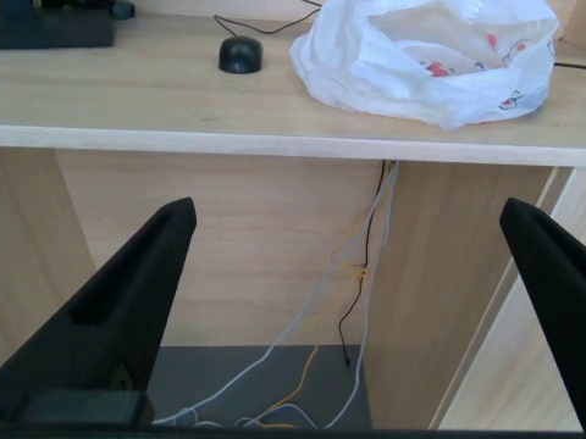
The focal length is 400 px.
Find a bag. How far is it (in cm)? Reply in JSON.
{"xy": [432, 55], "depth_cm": 56.0}
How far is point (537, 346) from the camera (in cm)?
57.4
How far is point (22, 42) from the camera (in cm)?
50.8
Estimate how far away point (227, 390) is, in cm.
118.4
